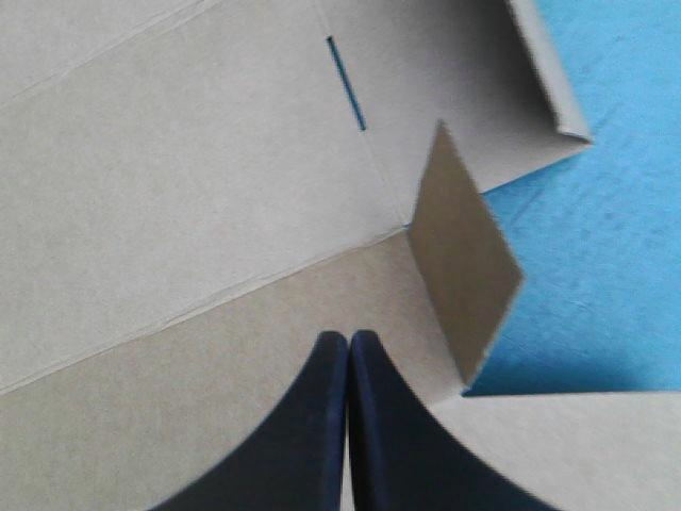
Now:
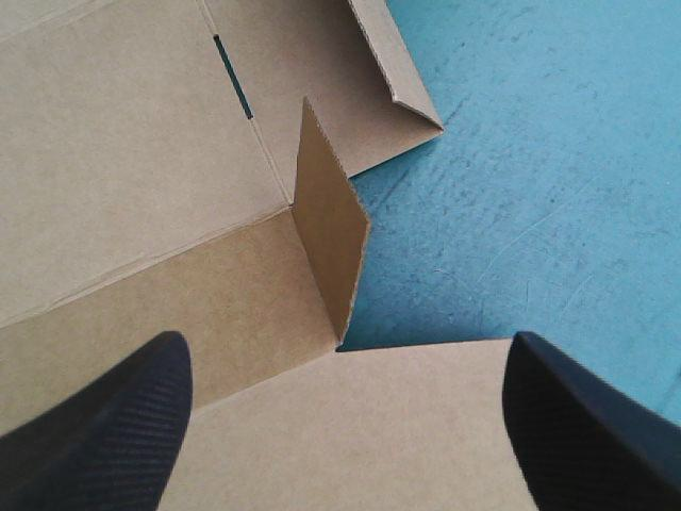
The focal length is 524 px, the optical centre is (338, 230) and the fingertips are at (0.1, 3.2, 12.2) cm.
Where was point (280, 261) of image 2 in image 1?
[395, 289]
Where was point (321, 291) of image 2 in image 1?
[443, 327]
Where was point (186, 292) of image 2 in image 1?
[297, 318]
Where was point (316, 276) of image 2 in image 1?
[437, 310]
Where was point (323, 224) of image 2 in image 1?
[453, 260]
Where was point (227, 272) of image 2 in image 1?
[338, 298]
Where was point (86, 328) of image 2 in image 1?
[198, 351]
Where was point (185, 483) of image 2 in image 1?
out of view
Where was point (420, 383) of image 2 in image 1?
[556, 433]
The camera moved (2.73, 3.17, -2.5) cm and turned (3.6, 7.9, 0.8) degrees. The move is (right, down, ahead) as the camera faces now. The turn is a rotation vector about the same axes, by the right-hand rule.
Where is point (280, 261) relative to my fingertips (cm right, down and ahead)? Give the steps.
Same point in image 1: (395, 289)
Lens distortion: small
Without the rotation = (395, 289) rotated by (-3.6, -7.9, -0.8) degrees = (324, 322)
Disparity in y = 322 - 261 = 61 px
Pixels from centre = 322 - 230 = 92 px
Depth = (focal length · move down - pixels from centre · move ahead) / disparity = (524 · 3.17 - 92 · (-2.5)) / 61 = (1661.08 - (-230)) / 61 = 1891.08 / 61 = 31.0 cm
Right of the camera = (x - centre x) · depth / focal length = (280 - 338) · 31.0 / 524 = -3.4 cm
Down from the camera = (y - centre y) · depth / focal length = (261 - 230) · 31.0 / 524 = 1.8 cm
Offset = (right, down, depth) - fingertips = (-3.4, 1.8, 31.0) - (0.1, 3.2, 12.2) = (-3.5, -1.4, 18.8) cm
Is that point where the fingertips would close? no
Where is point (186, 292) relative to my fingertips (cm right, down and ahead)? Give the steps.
Same point in image 1: (297, 318)
Lens distortion: small
Without the rotation = (297, 318) rotated by (-3.6, -7.9, -0.8) degrees = (224, 356)
Disparity in y = 356 - 292 = 64 px
Pixels from centre = 356 - 230 = 126 px
Depth = (focal length · move down - pixels from centre · move ahead) / disparity = (524 · 3.17 - 126 · (-2.5)) / 64 = (1661.08 - (-315)) / 64 = 1976.08 / 64 = 30.9 cm
Right of the camera = (x - centre x) · depth / focal length = (186 - 338) · 30.9 / 524 = -9.0 cm
Down from the camera = (y - centre y) · depth / focal length = (292 - 230) · 30.9 / 524 = 3.7 cm
Offset = (right, down, depth) - fingertips = (-9.0, 3.7, 30.9) - (0.1, 3.2, 12.2) = (-9.1, 0.5, 18.7) cm
Is that point where the fingertips would close? no
